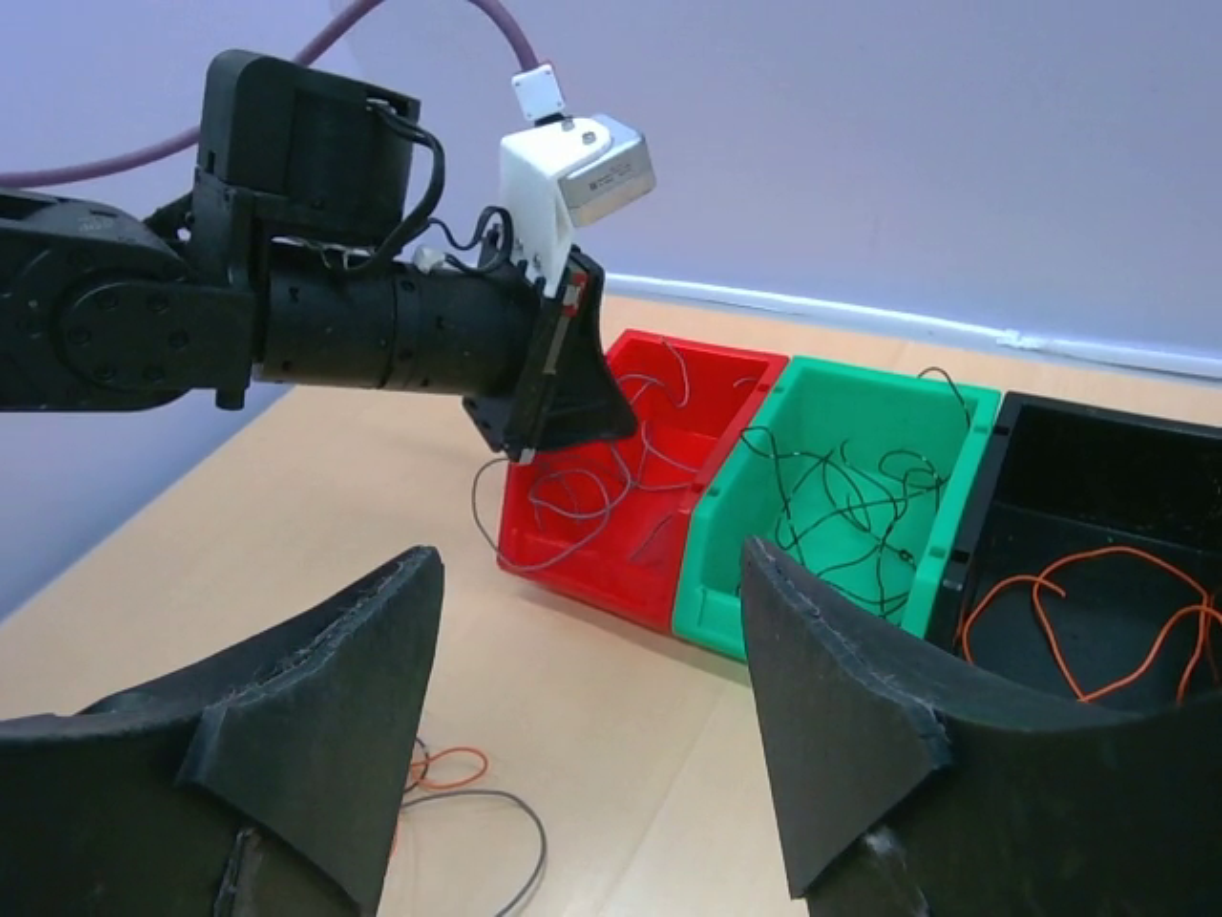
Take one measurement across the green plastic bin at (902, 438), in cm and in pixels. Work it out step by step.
True size ≈ 11.9 cm
Opposite edges: (717, 476), (947, 551)
Size in pixels = √((947 - 717)² + (551 - 476)²) = 242 px
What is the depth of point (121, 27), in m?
0.576
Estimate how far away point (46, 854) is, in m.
0.052
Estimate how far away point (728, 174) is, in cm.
61.8
